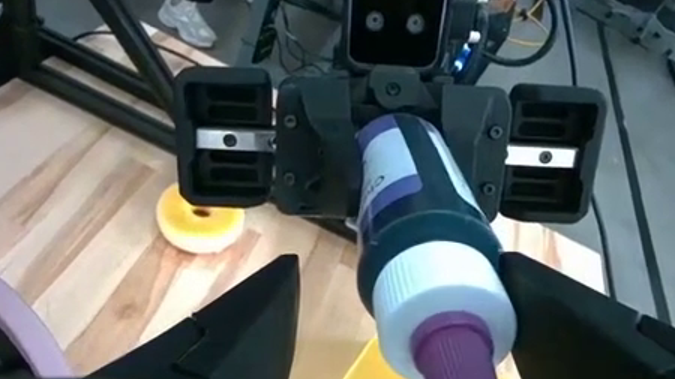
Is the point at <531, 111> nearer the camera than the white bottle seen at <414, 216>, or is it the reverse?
white bottle seen at <414, 216>

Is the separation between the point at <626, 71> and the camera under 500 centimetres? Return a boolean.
True

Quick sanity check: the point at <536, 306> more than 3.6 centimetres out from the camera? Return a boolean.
True

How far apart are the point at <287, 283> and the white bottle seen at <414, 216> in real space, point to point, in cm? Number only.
3.1

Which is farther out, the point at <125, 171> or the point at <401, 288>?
point at <125, 171>

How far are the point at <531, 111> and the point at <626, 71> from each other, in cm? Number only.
414.9

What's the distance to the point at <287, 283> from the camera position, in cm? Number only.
9.0

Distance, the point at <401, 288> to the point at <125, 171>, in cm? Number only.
49.2

